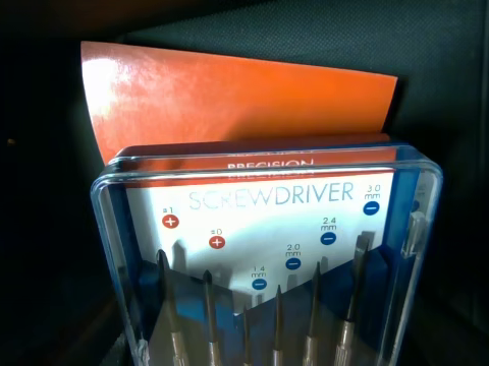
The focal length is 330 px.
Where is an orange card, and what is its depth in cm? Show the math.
Location: (171, 97)
Opposite edges: (88, 101), (383, 125)
Size in the image = √((383 - 88)² + (125 - 101)²) = 296 px
Real size ≈ 9.8 cm
Depth = focal length × real size / size in the image = 330 × 9.8 / 296 = 10.9 cm
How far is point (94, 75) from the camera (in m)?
0.108
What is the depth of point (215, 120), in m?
0.109
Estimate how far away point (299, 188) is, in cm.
6.9
